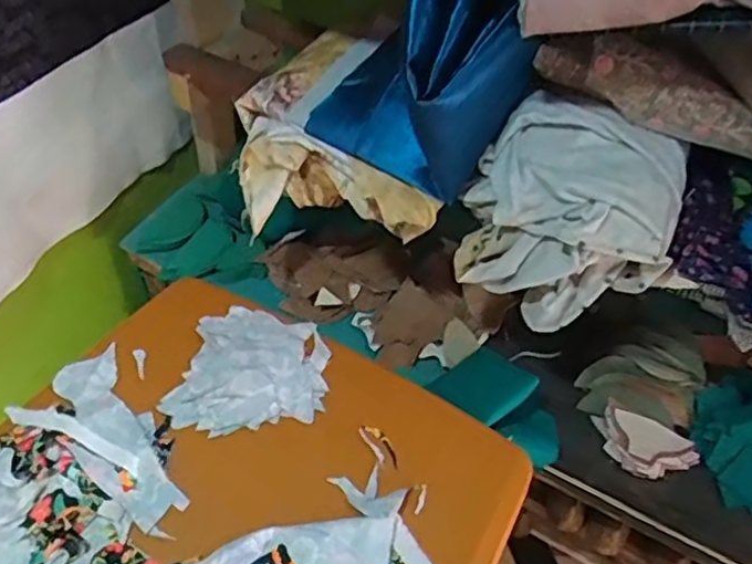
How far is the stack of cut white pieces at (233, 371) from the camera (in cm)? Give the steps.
Endpoints: (157, 406), (324, 406)
Physical size ≈ 18.0 cm
Apparent size = 324 − 157 = 167 px
Focal length ≈ 710 px
Depth = focal length × physical size ÷ apparent size = 710 × 18.0 ÷ 167 = 76.5 cm
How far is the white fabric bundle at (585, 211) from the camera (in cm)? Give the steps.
Endpoints: (627, 120), (527, 325)
Physical size ≈ 22.2 cm
Apparent size = √((627 − 527)² + (325 − 120)²) = 228 px
Depth = focal length × physical size ÷ apparent size = 710 × 22.2 ÷ 228 = 69.1 cm
